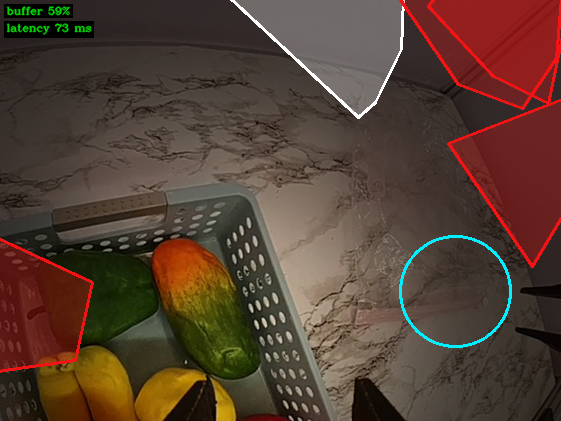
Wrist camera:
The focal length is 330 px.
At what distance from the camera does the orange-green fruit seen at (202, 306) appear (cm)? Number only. 22.3
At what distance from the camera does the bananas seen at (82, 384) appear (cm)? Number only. 17.1
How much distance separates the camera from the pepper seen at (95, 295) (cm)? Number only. 19.1
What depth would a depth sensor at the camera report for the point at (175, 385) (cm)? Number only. 19.4
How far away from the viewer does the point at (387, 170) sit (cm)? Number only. 46.3
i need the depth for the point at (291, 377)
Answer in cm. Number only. 23.1
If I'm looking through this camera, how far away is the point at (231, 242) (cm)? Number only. 28.1
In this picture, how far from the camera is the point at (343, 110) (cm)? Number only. 47.7
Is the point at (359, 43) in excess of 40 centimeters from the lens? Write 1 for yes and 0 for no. 1
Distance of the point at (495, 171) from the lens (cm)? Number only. 64.3
